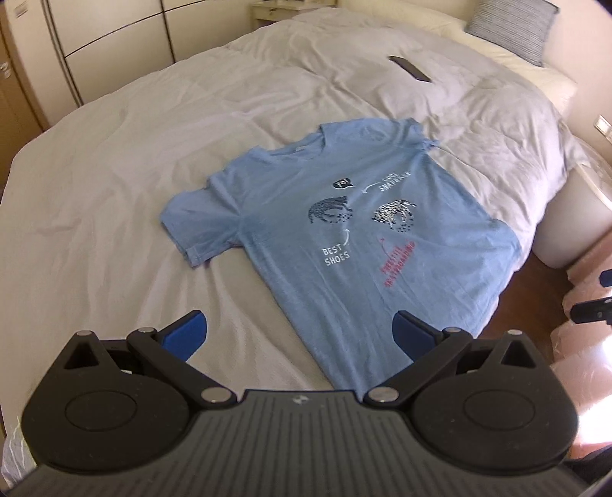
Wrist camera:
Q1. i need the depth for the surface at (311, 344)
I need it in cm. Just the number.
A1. 38.2

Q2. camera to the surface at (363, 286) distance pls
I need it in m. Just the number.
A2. 0.419

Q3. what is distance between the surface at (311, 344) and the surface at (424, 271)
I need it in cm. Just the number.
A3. 21.1

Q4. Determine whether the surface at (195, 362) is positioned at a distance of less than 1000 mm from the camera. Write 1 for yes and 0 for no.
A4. 1

